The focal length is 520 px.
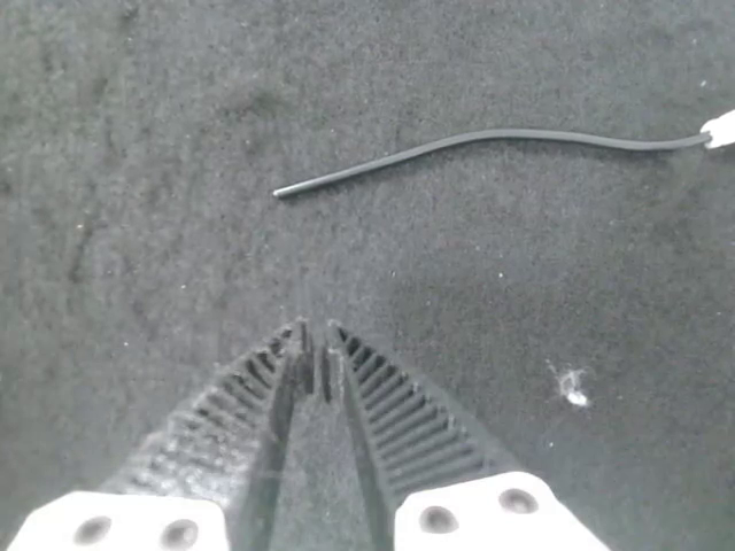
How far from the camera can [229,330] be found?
6.24 inches

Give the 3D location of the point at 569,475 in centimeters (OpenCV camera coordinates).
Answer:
(5.8, 5.8, 14.7)

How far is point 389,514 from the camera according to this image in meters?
0.08

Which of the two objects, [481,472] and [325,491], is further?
[325,491]

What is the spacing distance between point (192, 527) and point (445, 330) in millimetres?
96

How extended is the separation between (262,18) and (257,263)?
0.08 meters

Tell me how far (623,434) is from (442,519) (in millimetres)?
95

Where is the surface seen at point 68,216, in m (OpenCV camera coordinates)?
(-0.093, -0.016, 0.166)

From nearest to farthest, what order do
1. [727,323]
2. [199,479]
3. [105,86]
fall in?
1. [199,479]
2. [727,323]
3. [105,86]

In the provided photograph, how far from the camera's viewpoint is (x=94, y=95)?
0.17m

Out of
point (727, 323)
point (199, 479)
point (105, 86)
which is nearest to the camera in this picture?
point (199, 479)

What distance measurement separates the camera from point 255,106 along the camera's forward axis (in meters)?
0.16

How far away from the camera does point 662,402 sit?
14.7 centimetres

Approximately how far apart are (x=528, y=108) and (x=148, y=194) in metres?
0.12

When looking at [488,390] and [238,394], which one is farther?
[488,390]

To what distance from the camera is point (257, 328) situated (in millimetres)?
158

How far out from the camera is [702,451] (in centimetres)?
14.5

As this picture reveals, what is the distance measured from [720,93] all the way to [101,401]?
20.7cm

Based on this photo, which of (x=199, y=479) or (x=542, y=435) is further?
(x=542, y=435)

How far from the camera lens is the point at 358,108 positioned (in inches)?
6.32

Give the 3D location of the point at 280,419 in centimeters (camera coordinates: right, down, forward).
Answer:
(-1.6, 3.0, 10.3)

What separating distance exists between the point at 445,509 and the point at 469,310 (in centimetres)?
8.3

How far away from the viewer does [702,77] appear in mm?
153
